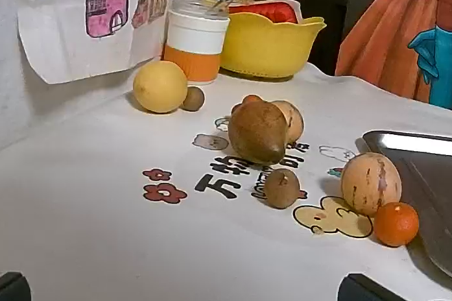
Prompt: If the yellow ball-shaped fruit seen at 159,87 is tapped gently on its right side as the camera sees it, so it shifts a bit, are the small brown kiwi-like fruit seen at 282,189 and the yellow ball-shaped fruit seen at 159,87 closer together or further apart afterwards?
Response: Further apart

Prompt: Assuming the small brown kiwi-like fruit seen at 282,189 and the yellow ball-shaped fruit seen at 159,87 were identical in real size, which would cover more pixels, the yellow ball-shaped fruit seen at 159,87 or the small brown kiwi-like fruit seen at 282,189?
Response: The small brown kiwi-like fruit

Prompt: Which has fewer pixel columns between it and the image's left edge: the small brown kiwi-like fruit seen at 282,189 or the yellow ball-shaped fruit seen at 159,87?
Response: The yellow ball-shaped fruit

